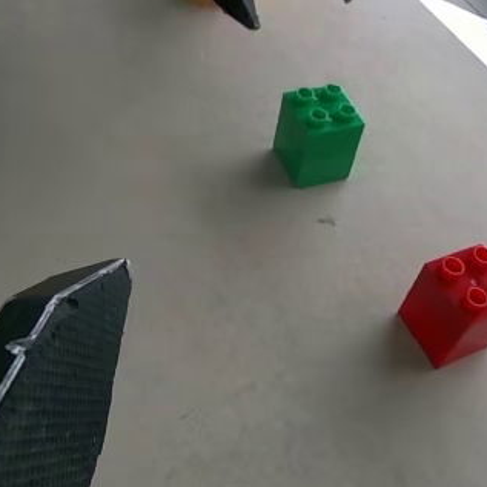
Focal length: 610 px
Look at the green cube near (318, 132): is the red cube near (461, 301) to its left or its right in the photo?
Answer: right
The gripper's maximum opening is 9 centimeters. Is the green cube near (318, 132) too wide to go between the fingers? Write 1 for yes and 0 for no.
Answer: 0
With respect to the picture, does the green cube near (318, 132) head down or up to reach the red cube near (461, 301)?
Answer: down
